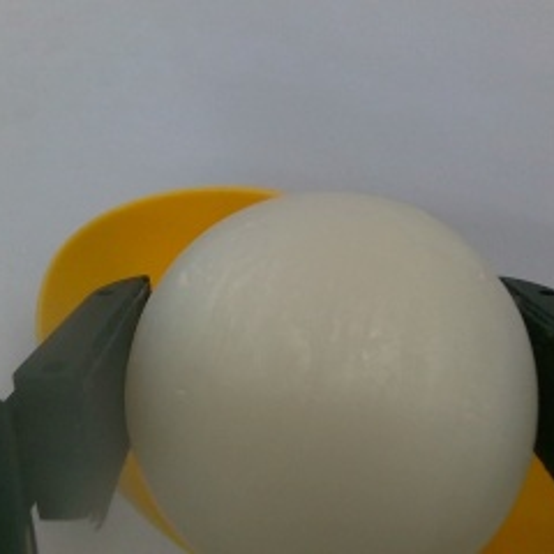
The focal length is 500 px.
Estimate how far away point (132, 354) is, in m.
0.077
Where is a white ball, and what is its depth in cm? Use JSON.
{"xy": [333, 409], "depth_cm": 6.4}
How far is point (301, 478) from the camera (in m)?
0.063
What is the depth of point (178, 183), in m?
0.183
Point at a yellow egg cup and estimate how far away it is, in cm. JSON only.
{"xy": [128, 243], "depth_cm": 12.0}
